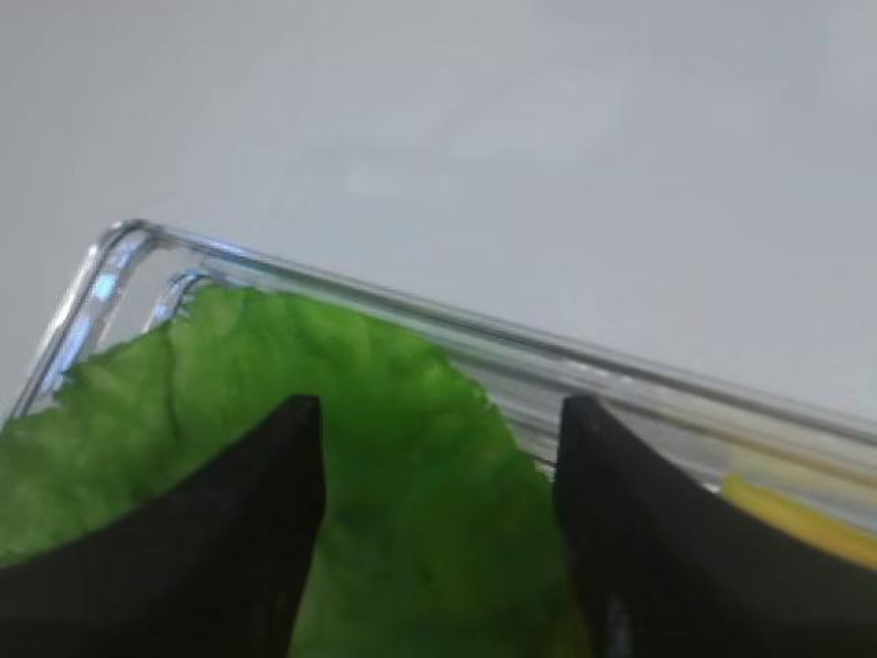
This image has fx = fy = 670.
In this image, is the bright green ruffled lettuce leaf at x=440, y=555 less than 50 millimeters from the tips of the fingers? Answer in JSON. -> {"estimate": true}
